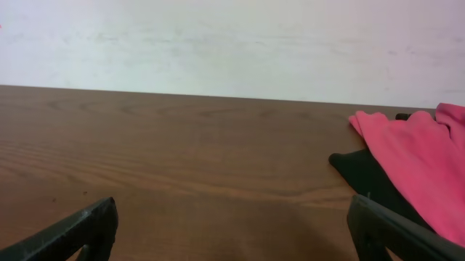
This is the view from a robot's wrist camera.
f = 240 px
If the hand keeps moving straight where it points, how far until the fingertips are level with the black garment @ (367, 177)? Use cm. Around 21.8 cm to go.
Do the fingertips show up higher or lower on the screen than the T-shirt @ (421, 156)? In the photo, the fingertips appear lower than the T-shirt @ (421, 156).
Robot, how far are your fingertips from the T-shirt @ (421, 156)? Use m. It's 0.408 m.
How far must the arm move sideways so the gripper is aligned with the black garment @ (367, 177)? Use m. Close to 0.203 m to the right.
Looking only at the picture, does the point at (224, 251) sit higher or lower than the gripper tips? In the picture, the point at (224, 251) appears lower than the gripper tips.
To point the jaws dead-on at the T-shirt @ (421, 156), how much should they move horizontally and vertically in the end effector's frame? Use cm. It's 30.0 cm to the right and 12.0 cm down in the gripper's frame.
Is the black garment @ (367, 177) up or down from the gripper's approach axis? It's down in the gripper's frame.
